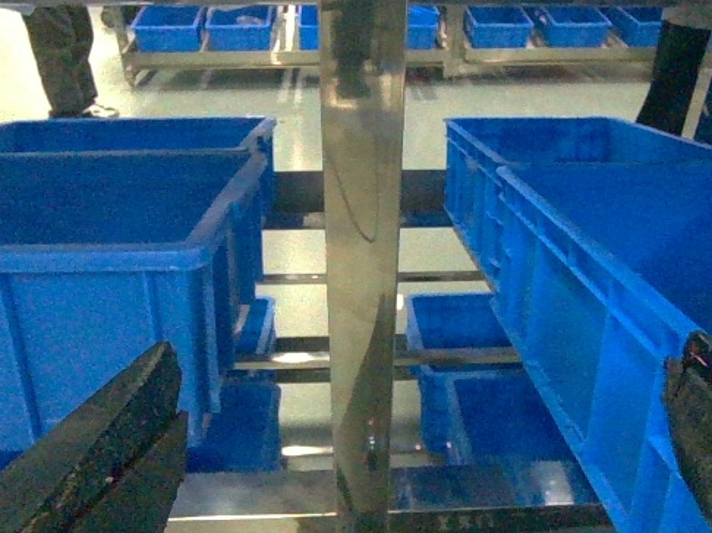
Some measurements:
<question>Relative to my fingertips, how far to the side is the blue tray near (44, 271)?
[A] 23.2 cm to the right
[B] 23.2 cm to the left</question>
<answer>[B] 23.2 cm to the left</answer>
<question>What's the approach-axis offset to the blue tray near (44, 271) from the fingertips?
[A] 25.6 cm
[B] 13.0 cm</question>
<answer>[A] 25.6 cm</answer>
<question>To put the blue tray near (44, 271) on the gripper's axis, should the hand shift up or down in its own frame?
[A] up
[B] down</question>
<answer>[B] down</answer>
